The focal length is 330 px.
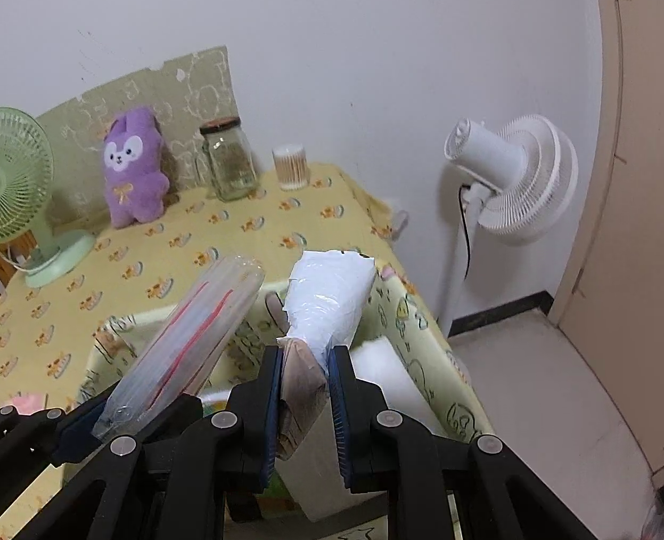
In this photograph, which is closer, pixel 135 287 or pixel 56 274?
pixel 135 287

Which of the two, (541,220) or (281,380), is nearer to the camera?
(281,380)

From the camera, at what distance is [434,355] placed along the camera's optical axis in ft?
0.482

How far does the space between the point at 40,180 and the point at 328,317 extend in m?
0.509

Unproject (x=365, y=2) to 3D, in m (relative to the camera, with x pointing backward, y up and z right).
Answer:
(-0.486, 0.523, 0.079)

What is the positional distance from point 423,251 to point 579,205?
63.5 cm

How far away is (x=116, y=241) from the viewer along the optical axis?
488 millimetres

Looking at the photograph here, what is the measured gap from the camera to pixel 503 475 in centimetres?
5.8

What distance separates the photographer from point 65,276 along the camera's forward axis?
41.7 cm

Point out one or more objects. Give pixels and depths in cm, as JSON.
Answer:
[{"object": "white floor fan", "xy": [515, 178], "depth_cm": 55.5}]

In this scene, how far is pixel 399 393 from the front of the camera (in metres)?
0.146

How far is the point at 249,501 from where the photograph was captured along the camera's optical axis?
14.7 cm

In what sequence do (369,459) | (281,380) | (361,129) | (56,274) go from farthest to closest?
(361,129), (56,274), (281,380), (369,459)

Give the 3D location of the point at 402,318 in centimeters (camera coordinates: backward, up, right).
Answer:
(-17.6, -2.6, 3.9)

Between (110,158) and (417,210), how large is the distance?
0.692m

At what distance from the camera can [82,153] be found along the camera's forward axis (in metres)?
0.511

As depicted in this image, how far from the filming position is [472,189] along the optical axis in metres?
0.607

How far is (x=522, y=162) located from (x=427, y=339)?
1.846 ft
